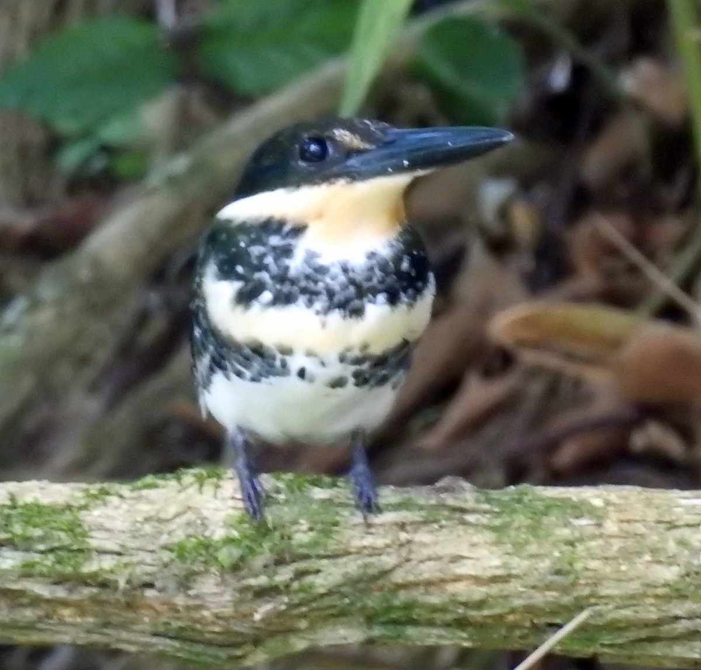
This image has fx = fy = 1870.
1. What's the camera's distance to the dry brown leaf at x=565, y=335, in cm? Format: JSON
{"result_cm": 54.0}
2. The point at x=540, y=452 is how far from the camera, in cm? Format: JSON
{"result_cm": 56.1}
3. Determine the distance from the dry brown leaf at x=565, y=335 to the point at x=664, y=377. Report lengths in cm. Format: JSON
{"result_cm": 3.1}
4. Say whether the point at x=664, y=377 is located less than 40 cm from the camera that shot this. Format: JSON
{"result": false}
